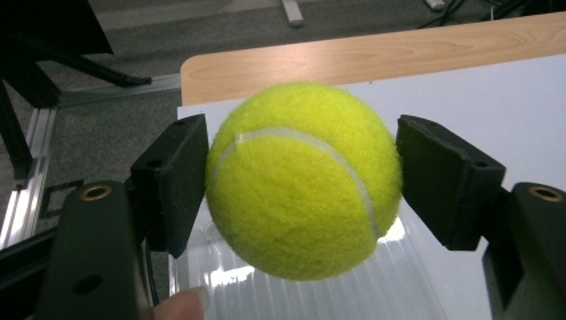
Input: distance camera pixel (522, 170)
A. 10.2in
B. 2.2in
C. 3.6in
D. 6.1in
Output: A
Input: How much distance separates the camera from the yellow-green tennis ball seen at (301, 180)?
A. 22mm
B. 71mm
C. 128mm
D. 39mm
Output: B
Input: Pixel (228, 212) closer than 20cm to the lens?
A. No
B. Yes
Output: B
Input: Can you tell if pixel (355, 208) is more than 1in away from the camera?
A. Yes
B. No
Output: A
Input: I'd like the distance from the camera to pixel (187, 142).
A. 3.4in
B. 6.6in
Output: A
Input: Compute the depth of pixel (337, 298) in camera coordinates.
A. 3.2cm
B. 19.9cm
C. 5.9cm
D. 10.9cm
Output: B
